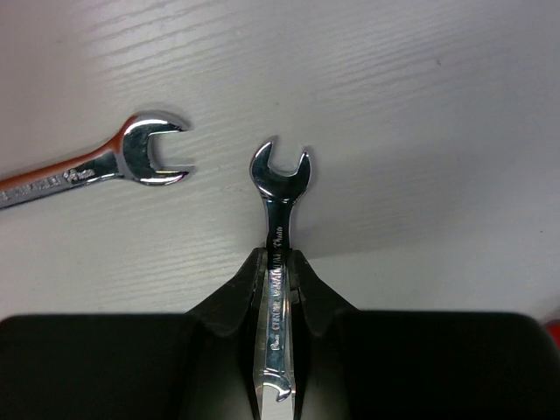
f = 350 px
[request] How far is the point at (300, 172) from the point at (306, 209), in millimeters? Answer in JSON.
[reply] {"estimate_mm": 17}
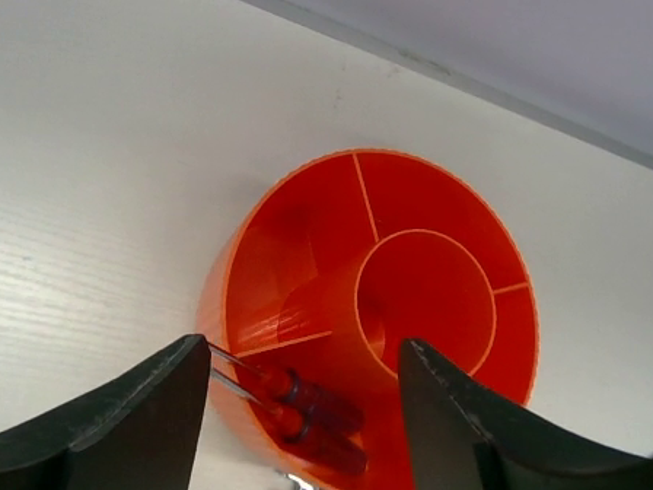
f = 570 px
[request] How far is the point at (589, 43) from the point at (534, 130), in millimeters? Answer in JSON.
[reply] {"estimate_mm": 69}
